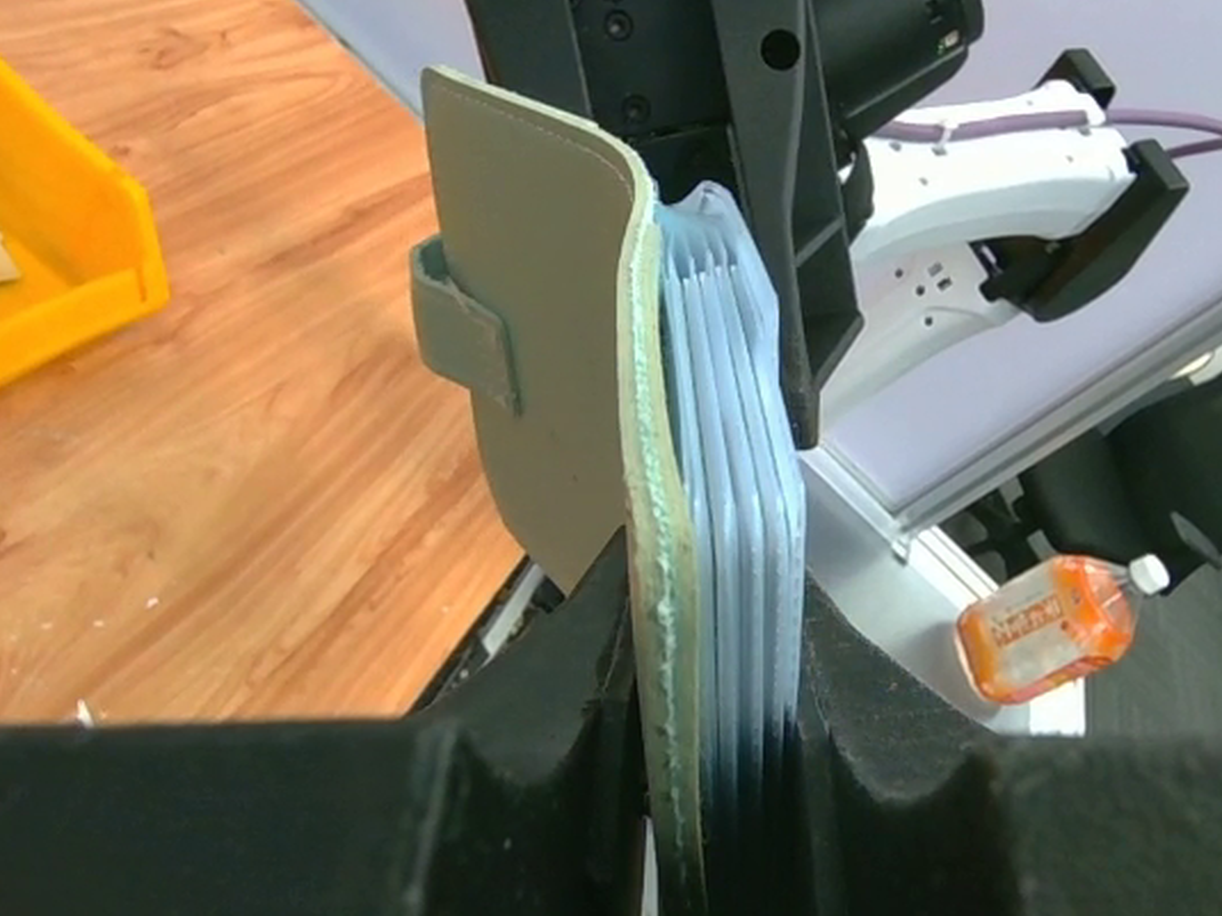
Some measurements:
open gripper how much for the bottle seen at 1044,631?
0.102 meters
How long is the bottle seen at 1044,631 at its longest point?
0.199 meters
